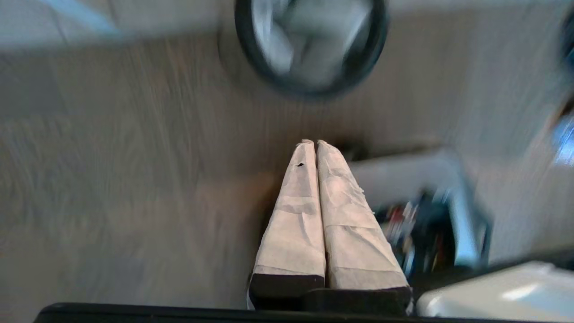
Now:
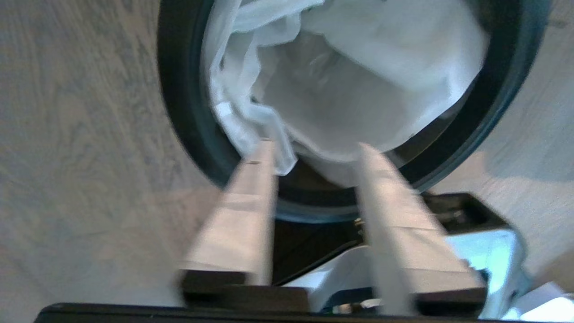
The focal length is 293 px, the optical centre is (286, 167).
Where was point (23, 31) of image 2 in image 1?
[104, 71]
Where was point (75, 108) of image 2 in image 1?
[130, 122]
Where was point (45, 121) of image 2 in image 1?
[107, 133]
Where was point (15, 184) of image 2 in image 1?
[76, 188]
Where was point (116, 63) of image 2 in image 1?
[162, 88]
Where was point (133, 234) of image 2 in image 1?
[164, 234]
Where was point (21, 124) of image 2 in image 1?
[91, 137]
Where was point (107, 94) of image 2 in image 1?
[154, 110]
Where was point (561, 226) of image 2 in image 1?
[523, 206]
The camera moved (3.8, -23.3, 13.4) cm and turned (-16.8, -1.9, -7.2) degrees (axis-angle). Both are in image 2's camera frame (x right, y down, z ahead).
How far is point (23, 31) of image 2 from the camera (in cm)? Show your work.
Same point in image 1: (104, 71)
Lens distortion: small
With the camera's turn undone = (104, 71) rotated by (16.8, 1.9, 7.2) degrees = (109, -61)
Shift in y = -61 - 31 = -92 px
Pixels from centre = -61 - 167 = -228 px
Depth = (focal length · move down - pixels from centre · move ahead) / shift = (293 · (-23.3) - (-228) · 13.4) / (-92) = (-6826.9 - (-3055.2)) / (-92) = -3771.7 / (-92) = 41.0 cm
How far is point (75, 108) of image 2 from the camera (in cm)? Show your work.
Same point in image 1: (130, 122)
Lens distortion: small
With the camera's turn undone = (130, 122) rotated by (16.8, 1.9, 7.2) degrees = (140, 8)
Shift in y = 8 - 108 = -100 px
Pixels from centre = 8 - 167 = -159 px
Depth = (focal length · move down - pixels from centre · move ahead) / shift = (293 · (-23.3) - (-159) · 13.4) / (-100) = (-6826.9 - (-2130.6)) / (-100) = -4696.3 / (-100) = 47.0 cm
